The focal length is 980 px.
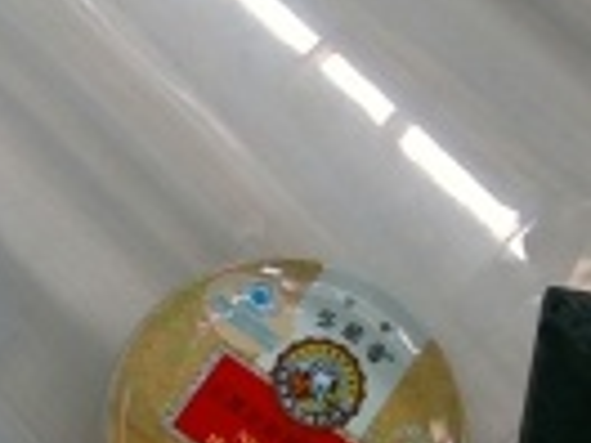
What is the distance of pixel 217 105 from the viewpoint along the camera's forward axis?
234 millimetres

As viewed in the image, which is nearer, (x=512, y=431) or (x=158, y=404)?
(x=158, y=404)

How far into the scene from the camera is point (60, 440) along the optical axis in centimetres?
20.7

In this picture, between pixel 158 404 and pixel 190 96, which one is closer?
pixel 158 404

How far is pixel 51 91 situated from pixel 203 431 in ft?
0.30

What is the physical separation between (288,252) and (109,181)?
1.74 inches

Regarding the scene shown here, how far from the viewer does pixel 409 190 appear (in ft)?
0.78

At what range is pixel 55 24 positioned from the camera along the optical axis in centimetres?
23.2

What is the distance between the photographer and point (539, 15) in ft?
0.83

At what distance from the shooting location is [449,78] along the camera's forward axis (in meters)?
0.25

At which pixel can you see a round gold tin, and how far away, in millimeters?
[288, 431], 189 millimeters

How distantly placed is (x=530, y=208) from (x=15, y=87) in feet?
0.40

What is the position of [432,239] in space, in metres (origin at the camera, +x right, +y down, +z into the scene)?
(0.029, 0.004, 0.234)

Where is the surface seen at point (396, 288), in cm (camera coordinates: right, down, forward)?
(2.1, 1.5, 22.9)

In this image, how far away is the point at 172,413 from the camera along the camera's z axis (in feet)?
0.61

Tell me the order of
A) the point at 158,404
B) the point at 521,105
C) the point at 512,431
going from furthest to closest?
the point at 521,105
the point at 512,431
the point at 158,404

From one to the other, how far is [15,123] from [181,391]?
0.08 meters

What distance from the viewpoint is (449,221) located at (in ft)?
0.77
